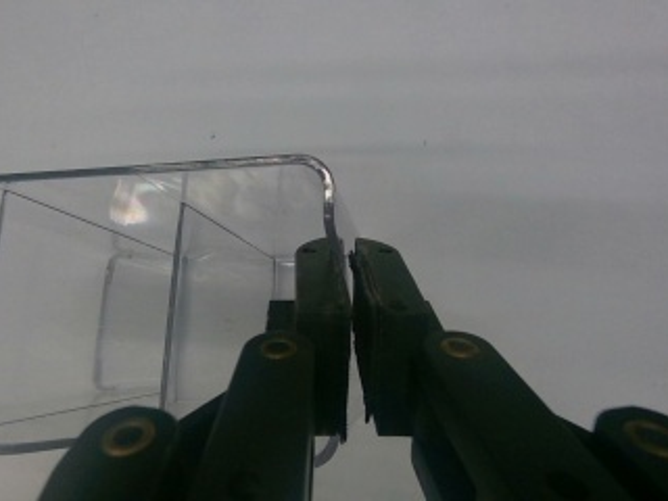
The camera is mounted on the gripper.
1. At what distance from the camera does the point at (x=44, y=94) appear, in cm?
approximately 23.2 centimeters
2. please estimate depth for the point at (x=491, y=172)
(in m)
approximately 0.187 meters
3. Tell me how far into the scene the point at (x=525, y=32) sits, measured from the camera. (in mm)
approximately 195 millimeters
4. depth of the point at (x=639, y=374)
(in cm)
approximately 16.7 centimeters
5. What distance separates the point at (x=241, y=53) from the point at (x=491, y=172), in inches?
approximately 5.1 inches
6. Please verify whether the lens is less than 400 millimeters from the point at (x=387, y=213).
yep
